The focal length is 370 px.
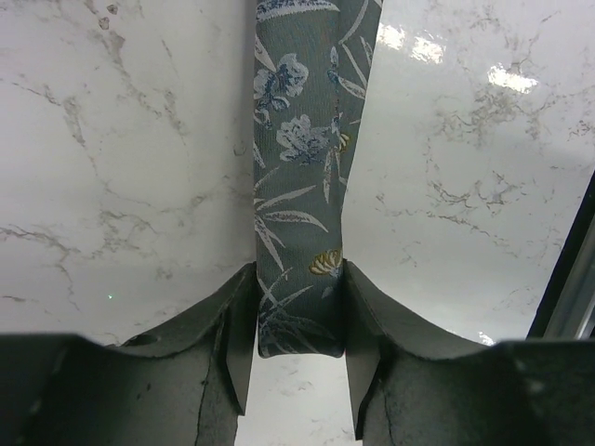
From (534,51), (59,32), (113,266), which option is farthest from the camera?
(534,51)

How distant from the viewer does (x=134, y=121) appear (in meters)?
0.132

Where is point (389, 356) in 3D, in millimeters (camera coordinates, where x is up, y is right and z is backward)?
(-24, 16, -67)

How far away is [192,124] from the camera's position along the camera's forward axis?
0.138 meters

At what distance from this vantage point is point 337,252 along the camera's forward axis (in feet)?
0.422

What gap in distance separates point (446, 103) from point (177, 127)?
116 millimetres

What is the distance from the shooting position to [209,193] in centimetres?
14.6

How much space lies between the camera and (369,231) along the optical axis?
0.555 ft

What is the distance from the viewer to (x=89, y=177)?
0.439 ft

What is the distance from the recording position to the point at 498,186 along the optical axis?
0.181 metres

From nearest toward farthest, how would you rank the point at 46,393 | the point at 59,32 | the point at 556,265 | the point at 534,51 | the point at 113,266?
the point at 46,393
the point at 59,32
the point at 113,266
the point at 534,51
the point at 556,265

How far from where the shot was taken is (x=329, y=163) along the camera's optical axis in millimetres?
123

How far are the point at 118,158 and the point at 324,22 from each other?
0.088 m

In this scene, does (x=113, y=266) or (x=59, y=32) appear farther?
(x=113, y=266)

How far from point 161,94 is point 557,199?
0.658ft

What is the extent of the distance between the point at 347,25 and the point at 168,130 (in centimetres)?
7.8

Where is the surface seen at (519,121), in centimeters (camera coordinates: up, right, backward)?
(5.0, 10.4, -17.4)

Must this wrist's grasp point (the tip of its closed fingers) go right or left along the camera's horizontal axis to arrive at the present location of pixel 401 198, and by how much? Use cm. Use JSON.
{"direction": "right", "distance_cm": 4.7}

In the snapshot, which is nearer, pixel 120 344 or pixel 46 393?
pixel 46 393

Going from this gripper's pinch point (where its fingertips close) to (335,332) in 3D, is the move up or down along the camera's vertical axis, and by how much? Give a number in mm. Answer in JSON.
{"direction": "down", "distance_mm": 21}

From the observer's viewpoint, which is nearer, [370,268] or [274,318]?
[274,318]

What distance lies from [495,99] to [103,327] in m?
0.200

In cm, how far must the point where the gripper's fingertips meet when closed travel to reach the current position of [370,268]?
4.2

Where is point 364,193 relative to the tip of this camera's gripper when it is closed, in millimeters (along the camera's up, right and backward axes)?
(32, 29, -14)

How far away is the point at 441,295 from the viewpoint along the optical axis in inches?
7.48

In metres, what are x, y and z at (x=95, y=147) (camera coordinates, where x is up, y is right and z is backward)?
(0.028, -0.075, -0.131)

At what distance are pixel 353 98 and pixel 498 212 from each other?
100mm
